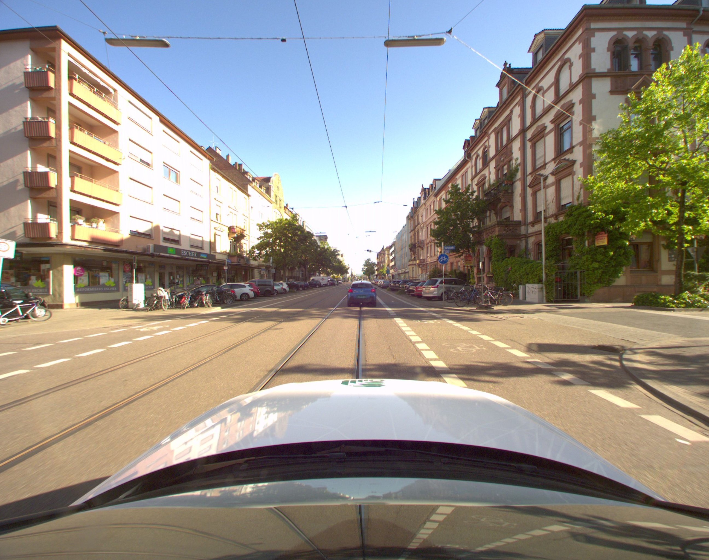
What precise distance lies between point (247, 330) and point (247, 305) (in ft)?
33.3

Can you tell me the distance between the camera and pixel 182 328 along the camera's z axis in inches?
349

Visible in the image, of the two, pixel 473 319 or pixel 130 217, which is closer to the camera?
pixel 473 319

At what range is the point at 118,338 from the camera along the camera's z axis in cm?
737

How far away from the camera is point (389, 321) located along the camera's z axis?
9725 millimetres

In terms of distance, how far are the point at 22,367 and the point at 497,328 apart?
10.9 metres

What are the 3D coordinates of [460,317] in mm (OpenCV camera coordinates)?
(3982, 1542, 10489)

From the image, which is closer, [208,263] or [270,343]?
[270,343]

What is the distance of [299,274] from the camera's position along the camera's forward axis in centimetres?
7330

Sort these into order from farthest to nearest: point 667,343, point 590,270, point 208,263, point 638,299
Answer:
point 208,263 → point 590,270 → point 638,299 → point 667,343

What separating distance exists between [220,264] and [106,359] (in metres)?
25.3

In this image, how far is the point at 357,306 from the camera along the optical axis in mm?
15716

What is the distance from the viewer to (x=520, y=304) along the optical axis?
1449cm

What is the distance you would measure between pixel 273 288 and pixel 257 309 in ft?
41.5

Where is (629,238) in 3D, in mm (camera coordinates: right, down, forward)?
(14458, -2132, 14212)

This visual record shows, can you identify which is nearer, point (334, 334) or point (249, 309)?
point (334, 334)

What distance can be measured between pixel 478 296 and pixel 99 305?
2300 cm

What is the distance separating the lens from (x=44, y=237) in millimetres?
14899

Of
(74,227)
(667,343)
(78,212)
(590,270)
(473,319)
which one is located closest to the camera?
(667,343)

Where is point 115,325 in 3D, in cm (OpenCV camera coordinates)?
(-949, 181, 1030)

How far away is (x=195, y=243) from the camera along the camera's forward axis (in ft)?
91.8

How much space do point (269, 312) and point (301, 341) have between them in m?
7.34

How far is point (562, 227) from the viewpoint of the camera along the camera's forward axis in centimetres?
1612
